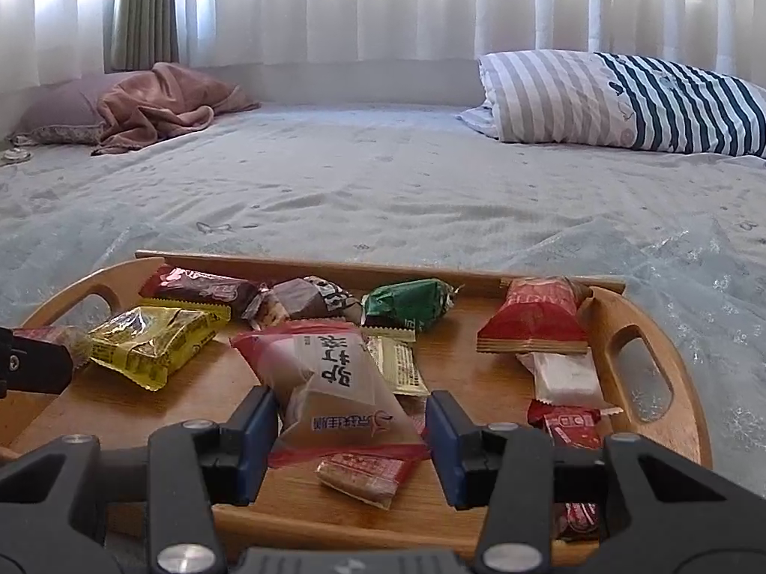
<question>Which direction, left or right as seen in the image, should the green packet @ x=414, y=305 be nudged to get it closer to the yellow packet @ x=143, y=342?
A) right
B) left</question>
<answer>B)</answer>
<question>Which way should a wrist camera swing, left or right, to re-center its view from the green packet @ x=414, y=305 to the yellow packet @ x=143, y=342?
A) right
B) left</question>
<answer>B)</answer>
